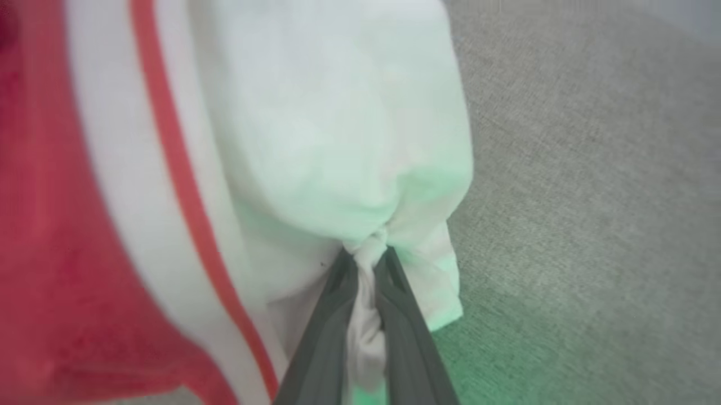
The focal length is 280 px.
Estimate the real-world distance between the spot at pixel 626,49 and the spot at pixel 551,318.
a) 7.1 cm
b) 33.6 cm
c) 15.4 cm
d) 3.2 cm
c

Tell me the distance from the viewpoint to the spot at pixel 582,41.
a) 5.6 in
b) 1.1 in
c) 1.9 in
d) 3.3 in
a

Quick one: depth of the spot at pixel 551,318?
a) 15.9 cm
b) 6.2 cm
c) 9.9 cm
c

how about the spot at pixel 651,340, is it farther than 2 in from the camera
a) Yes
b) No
a

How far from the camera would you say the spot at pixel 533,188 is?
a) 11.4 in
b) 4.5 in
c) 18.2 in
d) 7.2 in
b

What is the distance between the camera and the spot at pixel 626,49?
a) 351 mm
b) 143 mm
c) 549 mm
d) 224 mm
b

